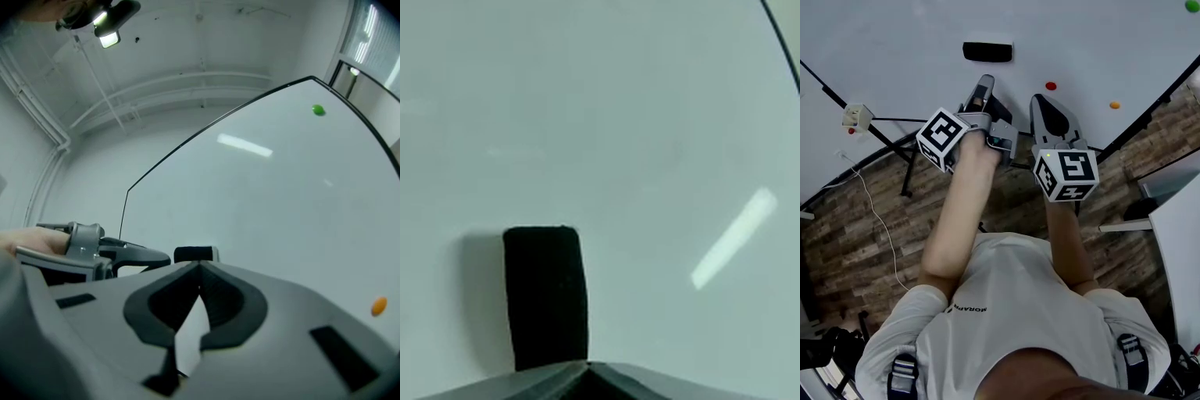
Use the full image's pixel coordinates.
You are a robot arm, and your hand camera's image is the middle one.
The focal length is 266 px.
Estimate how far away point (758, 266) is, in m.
0.270
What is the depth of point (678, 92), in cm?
26.1
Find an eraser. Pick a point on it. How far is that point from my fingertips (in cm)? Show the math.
Where the fingertips would meet: pixel (601, 356), depth ≈ 11.0 cm
Eraser: pixel (544, 298), depth ≈ 16.8 cm
Forward = object depth - fingertip depth = 16.8 - 11.0 = 5.8 cm
Right of the fingertips ≈ -3.3 cm
Down from the fingertips ≈ -1.2 cm
Total distance = sqrt(forward^2 + right^2 + down^2) = sqrt(5.8^2 + (-3.3)^2 + (-1.2)^2) = 6.8 cm
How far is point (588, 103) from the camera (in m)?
0.228
